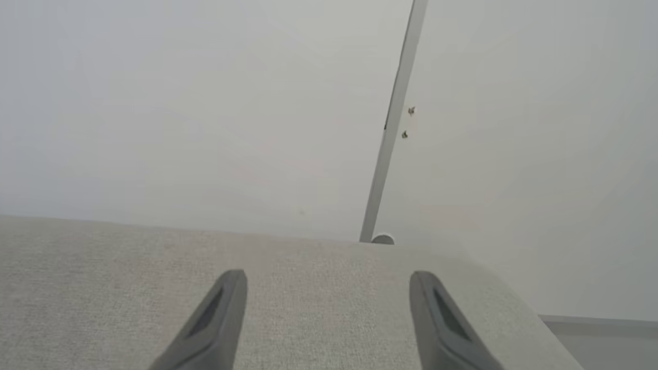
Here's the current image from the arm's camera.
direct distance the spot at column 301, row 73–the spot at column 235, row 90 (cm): 9.0
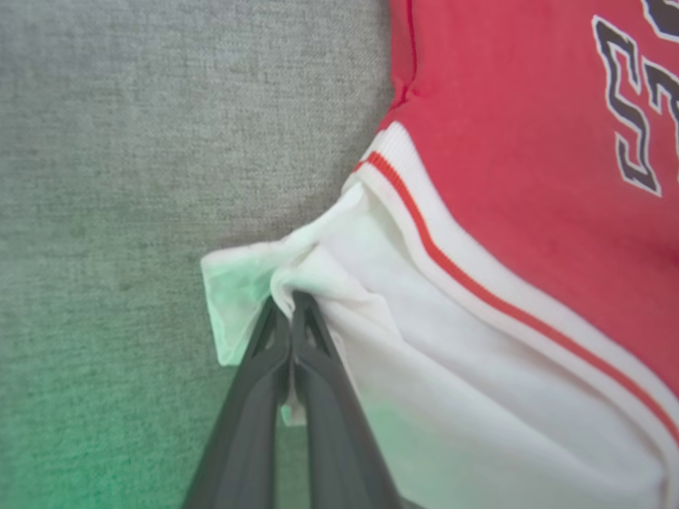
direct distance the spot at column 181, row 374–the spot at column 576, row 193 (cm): 13.5
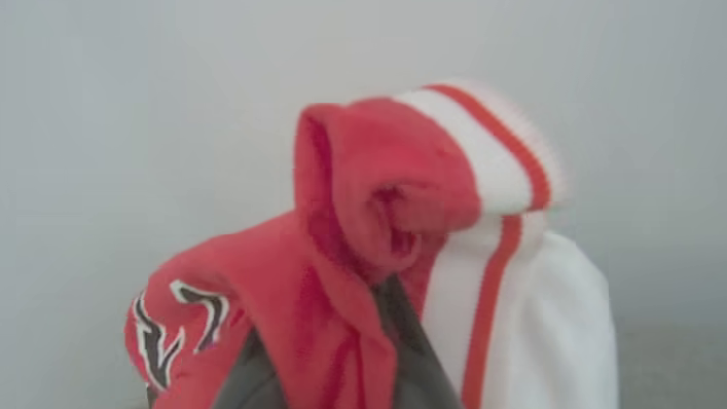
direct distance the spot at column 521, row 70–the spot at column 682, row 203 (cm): 18.2
